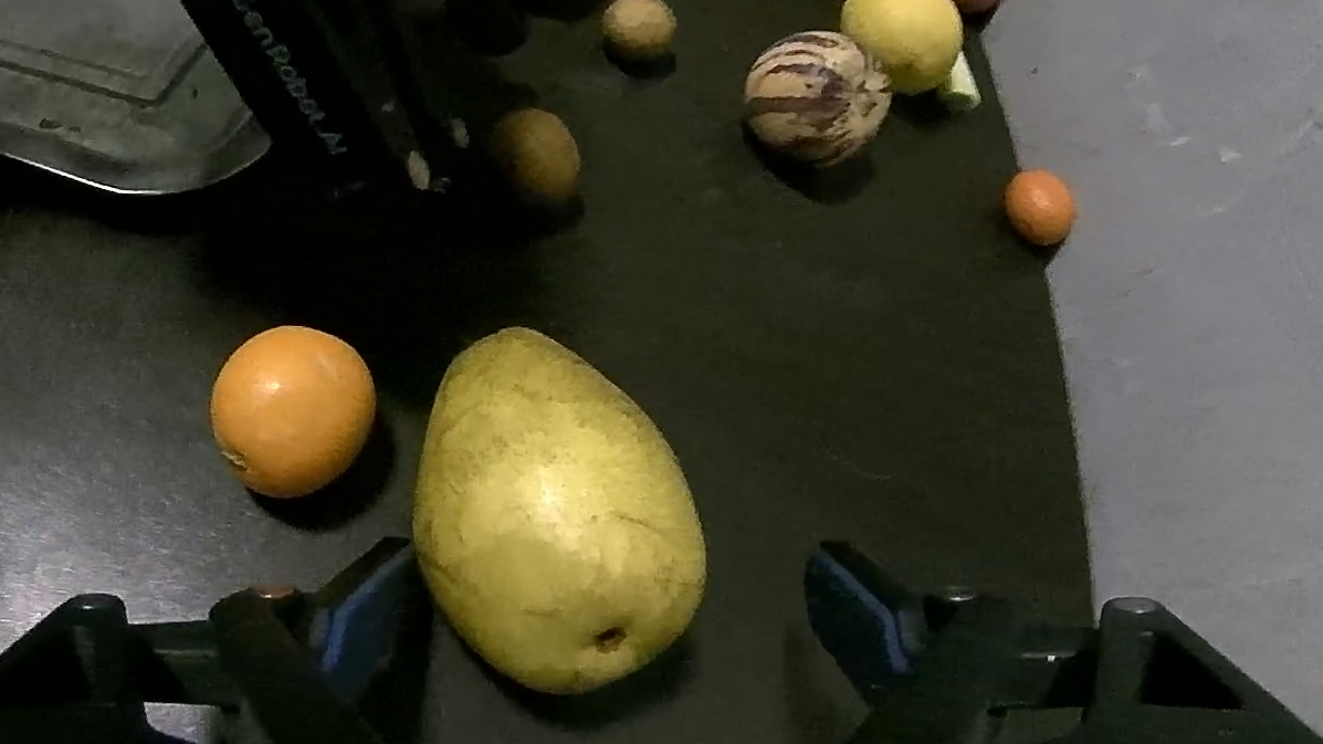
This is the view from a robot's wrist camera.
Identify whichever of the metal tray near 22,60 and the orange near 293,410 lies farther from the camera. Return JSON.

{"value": "metal tray"}

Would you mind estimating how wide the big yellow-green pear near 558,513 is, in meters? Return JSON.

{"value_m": 0.053}

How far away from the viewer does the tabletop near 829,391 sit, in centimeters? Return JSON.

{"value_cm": 25.0}

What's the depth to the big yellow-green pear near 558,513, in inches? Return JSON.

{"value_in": 5.4}

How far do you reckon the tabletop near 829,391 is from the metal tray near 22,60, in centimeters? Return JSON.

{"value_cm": 28.2}

